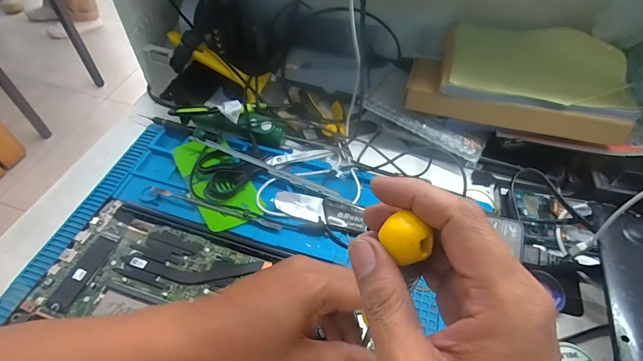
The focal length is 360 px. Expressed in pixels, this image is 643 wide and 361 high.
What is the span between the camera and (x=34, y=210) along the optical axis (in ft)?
1.42

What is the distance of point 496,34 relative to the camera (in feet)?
1.52

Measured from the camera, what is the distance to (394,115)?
1.572ft

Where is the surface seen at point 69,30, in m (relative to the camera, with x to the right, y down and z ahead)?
(-1.001, -0.597, 1.424)

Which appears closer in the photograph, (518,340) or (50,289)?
(518,340)

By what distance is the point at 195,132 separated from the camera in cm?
48.0

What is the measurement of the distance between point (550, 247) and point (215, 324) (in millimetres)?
373

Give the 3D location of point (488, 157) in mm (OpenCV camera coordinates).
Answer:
(218, -30, 468)

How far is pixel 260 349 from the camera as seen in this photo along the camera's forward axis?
0.796 feet

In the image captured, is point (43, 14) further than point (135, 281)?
Yes

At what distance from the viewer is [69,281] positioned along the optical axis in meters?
0.36

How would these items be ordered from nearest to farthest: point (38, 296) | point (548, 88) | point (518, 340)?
1. point (518, 340)
2. point (38, 296)
3. point (548, 88)

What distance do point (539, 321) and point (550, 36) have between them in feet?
1.40

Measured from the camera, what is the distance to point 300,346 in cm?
24.4

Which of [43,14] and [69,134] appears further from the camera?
[43,14]

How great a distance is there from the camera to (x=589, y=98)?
1.322 ft

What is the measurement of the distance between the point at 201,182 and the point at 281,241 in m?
0.13

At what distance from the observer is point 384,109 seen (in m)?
0.48

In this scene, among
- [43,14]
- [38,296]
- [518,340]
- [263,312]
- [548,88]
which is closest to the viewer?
[518,340]

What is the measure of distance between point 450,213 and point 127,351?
0.23 metres

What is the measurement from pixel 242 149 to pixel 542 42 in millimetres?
399

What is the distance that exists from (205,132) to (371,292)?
38.4 centimetres

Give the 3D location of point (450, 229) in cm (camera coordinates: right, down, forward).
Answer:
(5.7, 2.2, 15.9)
